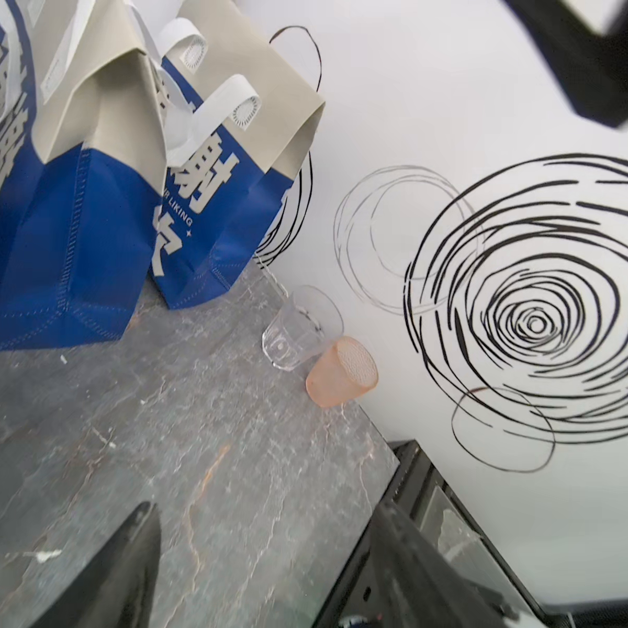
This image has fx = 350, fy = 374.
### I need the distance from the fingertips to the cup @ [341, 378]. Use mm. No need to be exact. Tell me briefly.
Measured from the fingertips, the cup @ [341, 378] is 358mm away.

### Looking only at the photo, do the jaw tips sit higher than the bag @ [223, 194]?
No.

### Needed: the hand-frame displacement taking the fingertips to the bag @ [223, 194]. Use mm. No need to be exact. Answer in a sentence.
The hand-frame displacement from the fingertips to the bag @ [223, 194] is 40mm to the left, 32mm up and 301mm forward.

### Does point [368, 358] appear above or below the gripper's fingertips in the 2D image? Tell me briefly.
Point [368, 358] appears above the gripper's fingertips in the 2D image.

